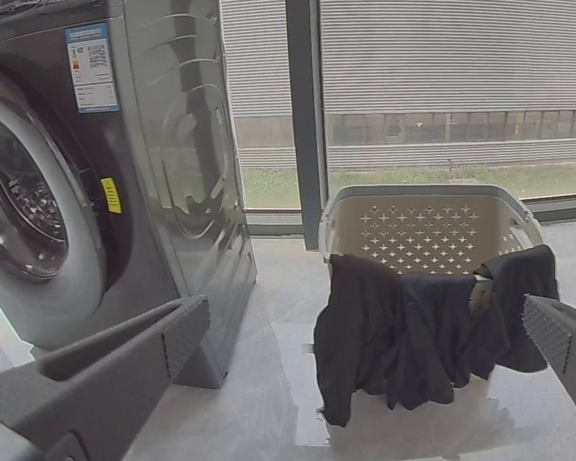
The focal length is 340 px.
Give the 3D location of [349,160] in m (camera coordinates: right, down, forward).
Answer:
(0.197, -0.223, 1.071)

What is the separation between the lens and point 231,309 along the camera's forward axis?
80.9cm

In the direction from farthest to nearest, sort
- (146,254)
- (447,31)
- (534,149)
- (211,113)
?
(534,149) → (447,31) → (211,113) → (146,254)

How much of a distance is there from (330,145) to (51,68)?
32.23 inches

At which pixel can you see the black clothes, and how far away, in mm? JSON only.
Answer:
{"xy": [421, 335], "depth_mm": 500}

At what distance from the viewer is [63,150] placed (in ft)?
1.303

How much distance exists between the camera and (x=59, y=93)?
394 mm

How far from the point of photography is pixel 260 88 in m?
0.965

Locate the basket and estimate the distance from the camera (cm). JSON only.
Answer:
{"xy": [430, 230], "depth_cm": 70.7}

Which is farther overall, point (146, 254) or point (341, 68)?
point (341, 68)

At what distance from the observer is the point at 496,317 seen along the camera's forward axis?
443 mm

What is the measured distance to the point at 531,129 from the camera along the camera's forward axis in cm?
90.3

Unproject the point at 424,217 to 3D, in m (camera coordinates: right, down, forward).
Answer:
(0.290, -0.019, 0.694)

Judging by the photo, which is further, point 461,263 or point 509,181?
point 509,181

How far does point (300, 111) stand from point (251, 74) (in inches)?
9.25

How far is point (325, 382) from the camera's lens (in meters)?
0.568

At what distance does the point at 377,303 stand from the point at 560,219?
38.23 inches

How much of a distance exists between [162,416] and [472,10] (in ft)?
4.172

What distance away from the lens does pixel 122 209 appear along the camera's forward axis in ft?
1.570
